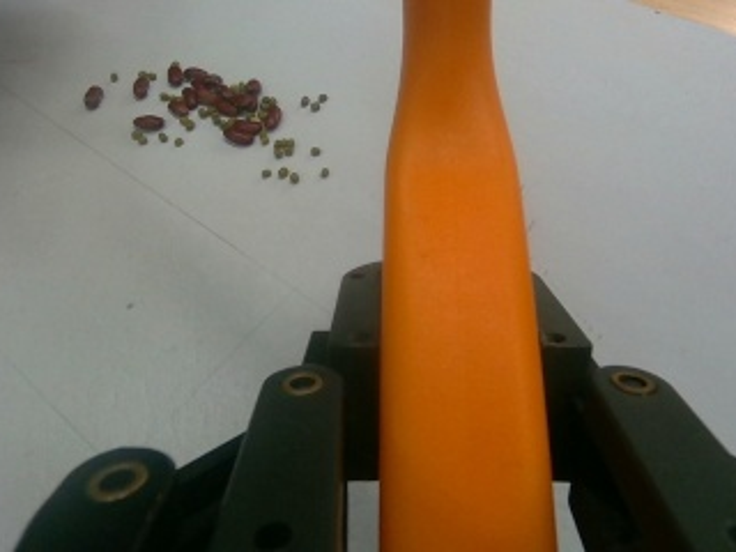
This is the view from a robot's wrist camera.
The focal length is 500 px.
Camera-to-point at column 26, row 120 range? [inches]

Maybe 11.0 inches.

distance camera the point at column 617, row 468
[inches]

2.4 inches or so.

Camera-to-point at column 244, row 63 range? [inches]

Roughly 11.8 inches.

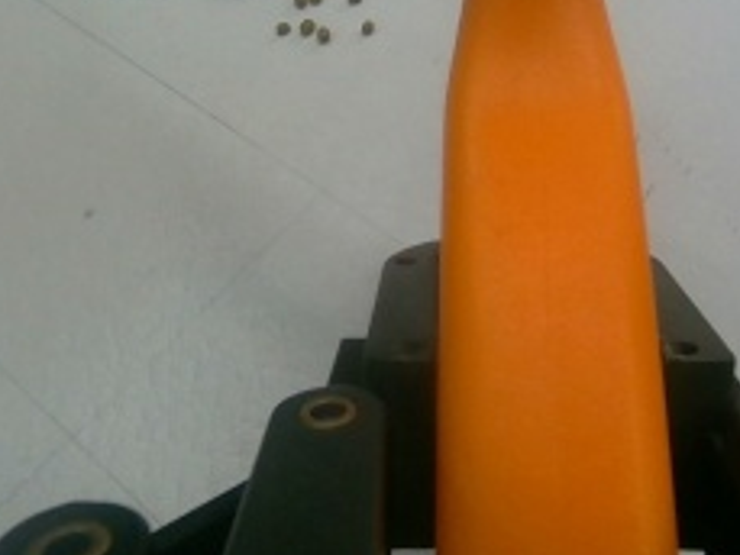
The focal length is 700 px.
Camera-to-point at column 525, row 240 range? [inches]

Maybe 3.0 inches.

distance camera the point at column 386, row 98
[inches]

8.8 inches or so.

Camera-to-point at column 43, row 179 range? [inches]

Roughly 8.8 inches.

